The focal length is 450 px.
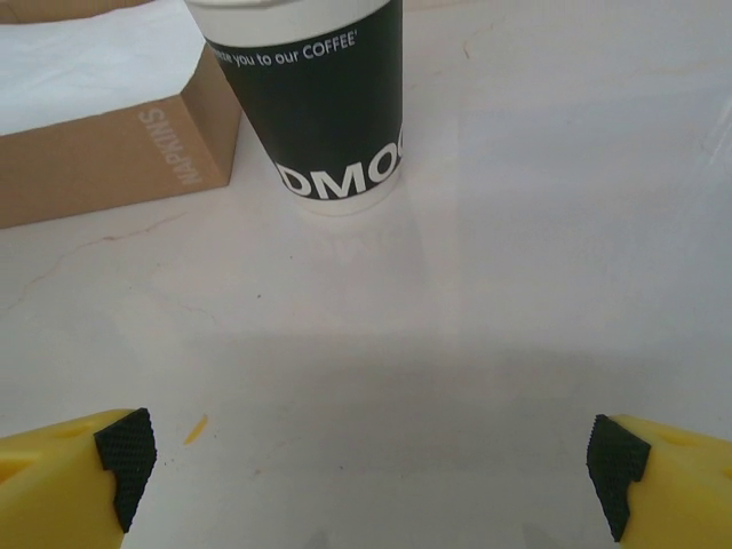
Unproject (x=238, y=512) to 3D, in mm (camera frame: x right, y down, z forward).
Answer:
(-42, 80, 150)

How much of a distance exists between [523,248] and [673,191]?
7.7cm

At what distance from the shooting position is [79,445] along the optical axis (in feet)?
0.243

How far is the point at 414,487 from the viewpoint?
0.146 meters

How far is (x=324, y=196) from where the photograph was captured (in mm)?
217

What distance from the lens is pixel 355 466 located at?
15.3 cm

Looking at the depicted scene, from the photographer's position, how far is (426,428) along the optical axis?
0.515 ft

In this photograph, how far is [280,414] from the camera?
0.554 feet

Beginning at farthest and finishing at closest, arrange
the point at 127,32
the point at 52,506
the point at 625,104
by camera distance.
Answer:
the point at 127,32
the point at 625,104
the point at 52,506

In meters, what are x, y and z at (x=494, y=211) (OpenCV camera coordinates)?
(0.062, -0.030, 0.214)

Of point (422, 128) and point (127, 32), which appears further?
point (127, 32)

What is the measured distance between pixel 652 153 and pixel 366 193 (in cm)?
14.3

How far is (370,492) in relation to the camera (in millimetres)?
147

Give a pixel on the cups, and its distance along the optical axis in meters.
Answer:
(326,103), 0.172 meters

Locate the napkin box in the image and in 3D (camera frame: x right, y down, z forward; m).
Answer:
(114, 160), at (-0.133, -0.061, 0.238)

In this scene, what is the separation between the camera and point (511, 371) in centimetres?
16.5

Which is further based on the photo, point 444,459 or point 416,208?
point 416,208

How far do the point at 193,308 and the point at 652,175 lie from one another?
22.5cm

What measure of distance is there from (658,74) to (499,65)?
0.091 meters
